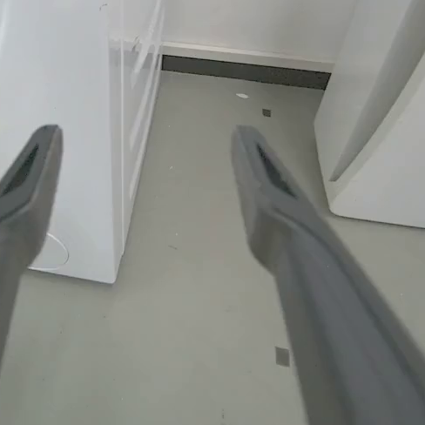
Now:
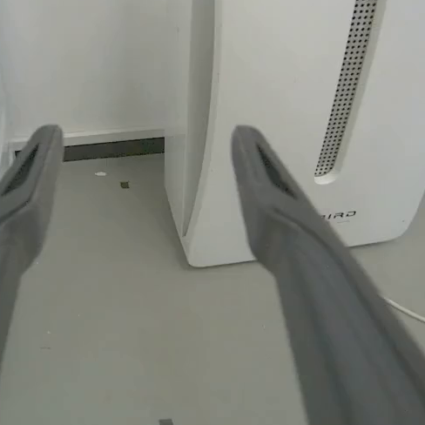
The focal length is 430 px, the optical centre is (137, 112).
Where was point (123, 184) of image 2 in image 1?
[265, 111]
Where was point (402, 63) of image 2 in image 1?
out of view
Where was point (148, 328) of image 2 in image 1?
hidden
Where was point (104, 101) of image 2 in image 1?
[267, 20]
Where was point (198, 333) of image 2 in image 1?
hidden
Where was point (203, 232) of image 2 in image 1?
[360, 182]
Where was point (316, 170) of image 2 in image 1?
out of view
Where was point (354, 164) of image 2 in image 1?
out of view
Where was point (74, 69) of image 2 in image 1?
out of view
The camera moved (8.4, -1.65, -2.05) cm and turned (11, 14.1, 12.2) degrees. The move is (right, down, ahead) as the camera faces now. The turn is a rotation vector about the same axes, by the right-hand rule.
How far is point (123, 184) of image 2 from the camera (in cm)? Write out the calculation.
Match in image 1: (265, 111)
Lens distortion: small
With the camera's turn undone = (265, 111) rotated by (-11, -14.1, -12.2) degrees = (163, 177)
Shift in x = 163 - 123 = 40 px
Pixels from centre = 163 - 137 = 26 px
Depth = (focal length * move right - pixels from centre * move ahead) / shift = (430 * 8.4 - 26 * (-2.05)) / 40 = (3612 - (-53.3)) / 40 = 3665.3 / 40 = 91.6 cm
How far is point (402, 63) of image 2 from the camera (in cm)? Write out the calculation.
Match in image 1: out of view, so can't triangulate
Estimated depth: about 52.0 cm
